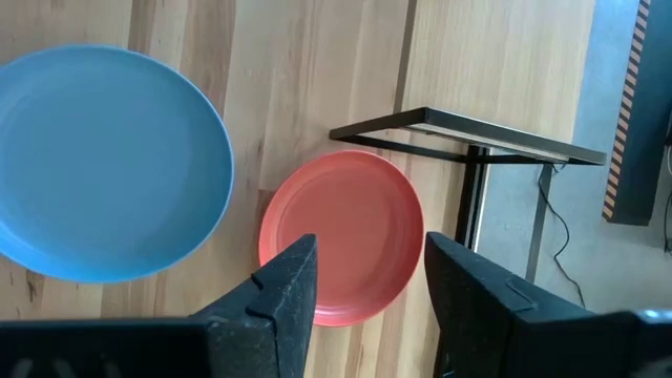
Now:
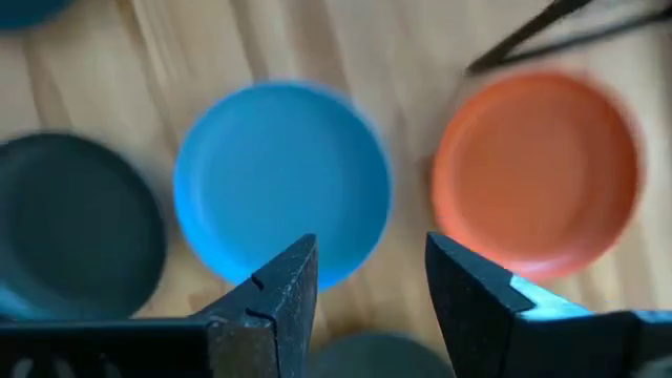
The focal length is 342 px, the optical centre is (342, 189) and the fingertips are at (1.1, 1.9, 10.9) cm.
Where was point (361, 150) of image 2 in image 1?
[211, 159]
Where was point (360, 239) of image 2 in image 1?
[177, 240]
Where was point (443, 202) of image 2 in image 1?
[268, 231]
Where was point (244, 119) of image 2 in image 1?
[87, 76]
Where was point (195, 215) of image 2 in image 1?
out of view
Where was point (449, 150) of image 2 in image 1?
[289, 192]
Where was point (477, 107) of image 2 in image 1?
[326, 165]
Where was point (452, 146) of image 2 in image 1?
[293, 189]
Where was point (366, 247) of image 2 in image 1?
[179, 249]
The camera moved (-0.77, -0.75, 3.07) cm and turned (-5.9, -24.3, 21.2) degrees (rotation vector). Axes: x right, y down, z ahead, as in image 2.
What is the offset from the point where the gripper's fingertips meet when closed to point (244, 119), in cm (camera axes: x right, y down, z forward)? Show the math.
Same point in image 1: (87, 76)
Lens distortion: small
Without the rotation = (87, 76) rotated by (5.9, 24.3, -21.2) degrees = (238, 123)
Shift in x = 238 - 244 = -6 px, too small to triangulate
Depth by eye ~ 32.2 cm
Right of the camera = (x - centre x) * depth / focal length = (244 - 342) * 32.2 / 342 = -9.2 cm
Down from the camera = (y - centre y) * depth / focal length = (119 - 189) * 32.2 / 342 = -6.6 cm
Offset = (right, down, depth) - fingertips = (-9.2, -6.6, 32.2) - (1.1, 1.9, 10.9) = (-10.3, -8.5, 21.3) cm
Would the fingertips close on that exact spot? no
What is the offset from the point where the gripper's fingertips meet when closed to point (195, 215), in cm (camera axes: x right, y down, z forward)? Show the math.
Same point in image 1: out of view, so can't triangulate
Depth by eye ~ 32.6 cm
Right of the camera = (x - centre x) * depth / focal length = (195 - 342) * 32.6 / 342 = -14.0 cm
Down from the camera = (y - centre y) * depth / focal length = (215 - 189) * 32.6 / 342 = 2.5 cm
Offset = (right, down, depth) - fingertips = (-14.0, 2.5, 32.6) - (1.1, 1.9, 10.9) = (-15.1, 0.6, 21.7) cm
Would the fingertips close on that exact spot? no
